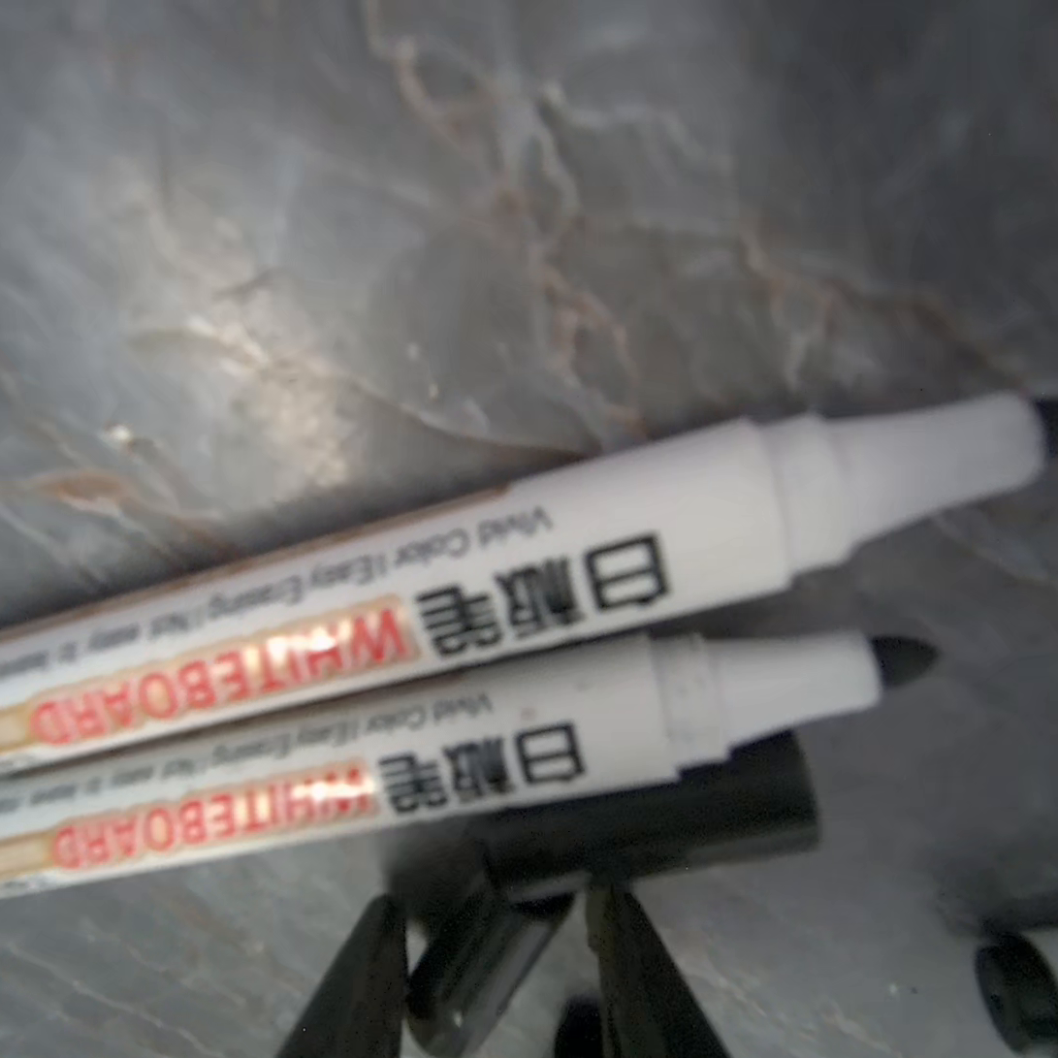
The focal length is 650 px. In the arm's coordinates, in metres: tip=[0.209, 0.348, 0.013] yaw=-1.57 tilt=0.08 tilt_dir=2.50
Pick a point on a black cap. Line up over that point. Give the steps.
Black cap: pixel (477, 968)
Where the gripper would land: (494, 933)
Gap right in the picture ≈ -0.002 m
Gap up in the picture ≈ 0.005 m (as if seen from straight overhead; perspective puts the point's pixel below the landing spot)
Picture right, in the arm's axes = (cos(yaw), sin(yaw)) = (cos(-1.57), sin(-1.57)) = (0.001, -1.000)
Picture up, in the arm's axes = (-sin(yaw), cos(yaw)) = (1.000, 0.001)
Move = gap right × picture right + gap up × picture up = -0.002 × (0.001, -1.000) + 0.005 × (1.000, 0.001) = (0.005, 0.002) m
New position = tip + move = (0.209, 0.348) + (0.005, 0.002) = (0.214, 0.350) m
Distance to move = √(0.005² + 0.002²) = 0.005 m
Already lined up (within 0.02 m)? 0.005 < 0.02, so yes
